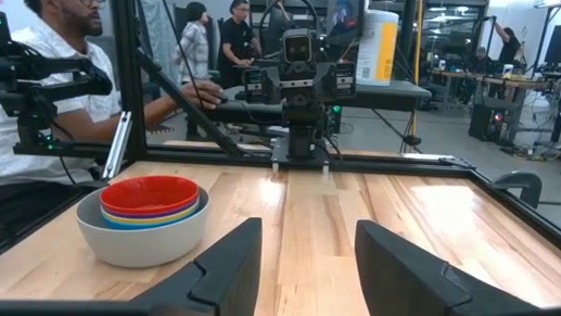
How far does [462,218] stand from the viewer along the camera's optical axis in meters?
0.599

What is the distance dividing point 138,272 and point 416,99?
99.9 cm

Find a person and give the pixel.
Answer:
[66, 41]

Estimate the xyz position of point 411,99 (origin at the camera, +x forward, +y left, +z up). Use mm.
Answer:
(1138, -424, 188)

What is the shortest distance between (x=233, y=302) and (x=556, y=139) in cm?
524.6

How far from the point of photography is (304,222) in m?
0.557

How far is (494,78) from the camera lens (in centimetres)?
428.2

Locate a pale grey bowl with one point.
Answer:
(142, 240)

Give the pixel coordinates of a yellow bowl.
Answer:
(151, 220)

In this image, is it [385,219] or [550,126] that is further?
[550,126]

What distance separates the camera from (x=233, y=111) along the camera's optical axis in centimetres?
119.3

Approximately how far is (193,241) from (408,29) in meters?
1.276

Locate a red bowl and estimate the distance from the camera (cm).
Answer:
[150,194], 50.6 cm

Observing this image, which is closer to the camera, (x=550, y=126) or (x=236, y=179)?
(x=236, y=179)

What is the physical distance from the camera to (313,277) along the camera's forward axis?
16.58 inches

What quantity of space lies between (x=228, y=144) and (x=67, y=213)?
1.205 feet

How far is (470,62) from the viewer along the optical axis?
4652 mm

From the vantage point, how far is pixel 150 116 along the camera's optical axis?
2.793 feet

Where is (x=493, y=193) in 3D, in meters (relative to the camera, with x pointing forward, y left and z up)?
(0.701, -0.429, -0.073)

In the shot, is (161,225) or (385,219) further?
(385,219)

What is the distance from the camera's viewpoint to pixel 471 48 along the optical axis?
4586 millimetres
